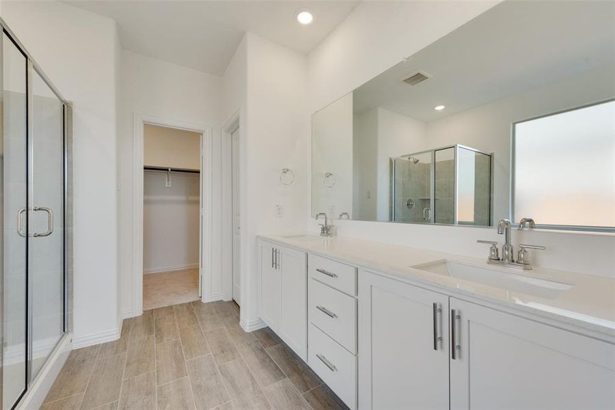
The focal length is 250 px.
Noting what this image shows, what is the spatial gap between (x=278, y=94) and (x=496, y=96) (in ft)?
6.09

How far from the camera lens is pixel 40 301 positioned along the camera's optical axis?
5.76ft

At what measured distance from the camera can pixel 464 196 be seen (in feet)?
4.54

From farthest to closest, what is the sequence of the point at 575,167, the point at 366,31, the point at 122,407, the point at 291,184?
the point at 291,184, the point at 366,31, the point at 122,407, the point at 575,167

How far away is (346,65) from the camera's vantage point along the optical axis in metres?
2.20

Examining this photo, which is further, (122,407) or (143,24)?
(143,24)

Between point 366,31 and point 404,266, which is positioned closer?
point 404,266

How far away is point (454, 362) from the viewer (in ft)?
2.90

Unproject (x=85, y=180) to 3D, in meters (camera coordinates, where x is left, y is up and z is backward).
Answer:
(1.87, 0.20, -2.08)

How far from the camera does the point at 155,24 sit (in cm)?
229

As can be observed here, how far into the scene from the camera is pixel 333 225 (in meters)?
2.33

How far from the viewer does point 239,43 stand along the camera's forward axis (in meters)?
2.55

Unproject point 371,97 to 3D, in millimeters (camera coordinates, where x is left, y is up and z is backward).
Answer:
(-506, 852, -1955)

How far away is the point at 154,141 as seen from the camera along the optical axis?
3982 millimetres

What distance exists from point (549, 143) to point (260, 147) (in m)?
2.00

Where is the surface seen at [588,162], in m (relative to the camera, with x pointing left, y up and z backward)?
(-1.12, 0.17, -0.99)

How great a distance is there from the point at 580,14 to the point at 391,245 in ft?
4.60

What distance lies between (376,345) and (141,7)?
10.0 ft

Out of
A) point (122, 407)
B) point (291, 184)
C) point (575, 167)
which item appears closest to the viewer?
point (575, 167)

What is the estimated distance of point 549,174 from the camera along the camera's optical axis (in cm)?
109

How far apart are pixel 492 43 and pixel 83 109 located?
2944 mm

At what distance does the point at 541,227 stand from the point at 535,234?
38 millimetres

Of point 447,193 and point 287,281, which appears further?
point 287,281
